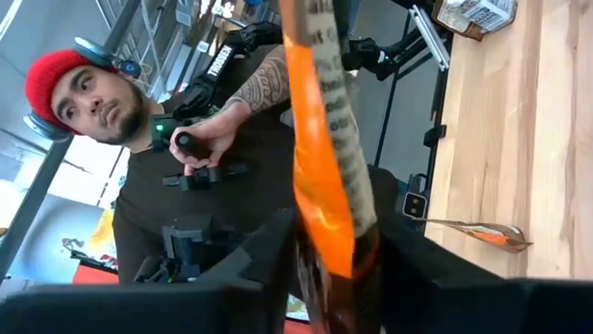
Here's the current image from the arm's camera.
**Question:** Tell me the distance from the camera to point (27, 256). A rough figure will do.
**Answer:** 2319 mm.

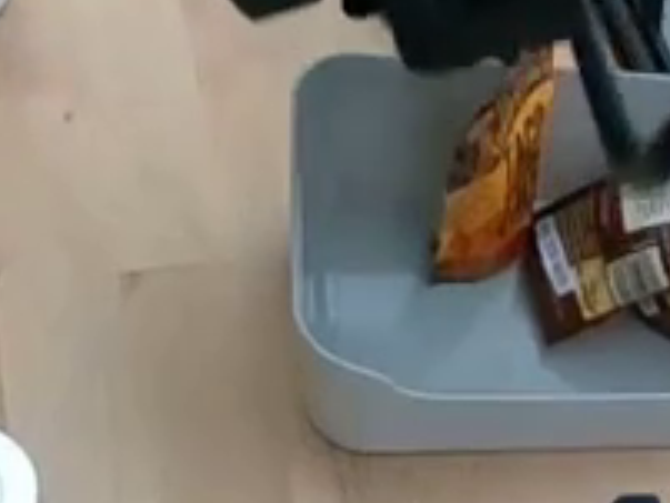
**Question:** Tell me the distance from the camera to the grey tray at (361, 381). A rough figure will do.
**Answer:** 369 mm.

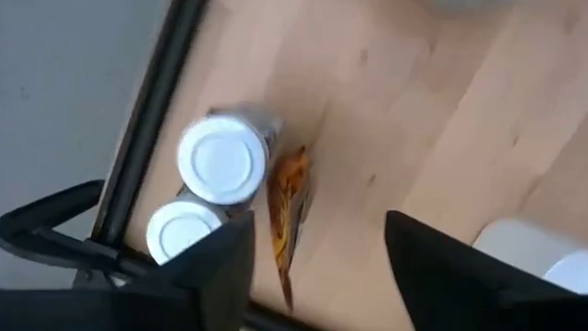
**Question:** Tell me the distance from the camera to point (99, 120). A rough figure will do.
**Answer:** 1086 mm.

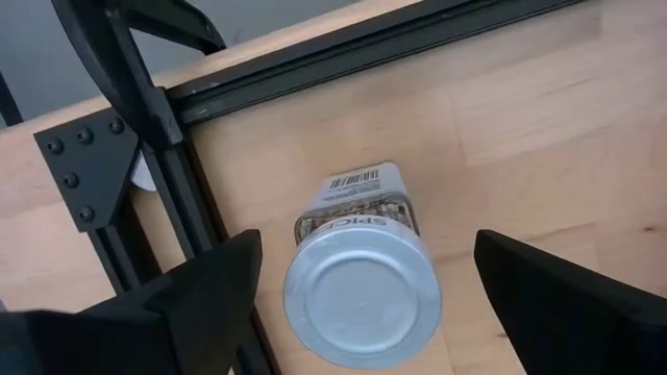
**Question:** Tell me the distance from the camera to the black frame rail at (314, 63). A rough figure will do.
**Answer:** 160 mm.

